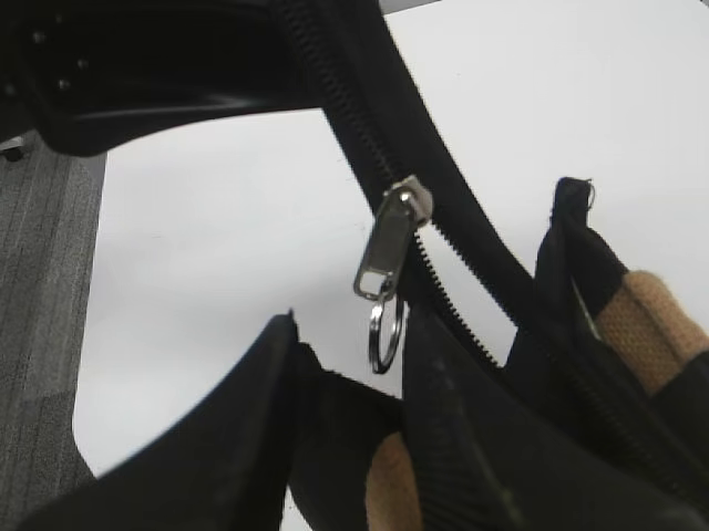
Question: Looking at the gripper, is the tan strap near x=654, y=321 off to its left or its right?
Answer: right

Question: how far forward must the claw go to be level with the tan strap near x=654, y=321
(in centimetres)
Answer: 1.6 centimetres

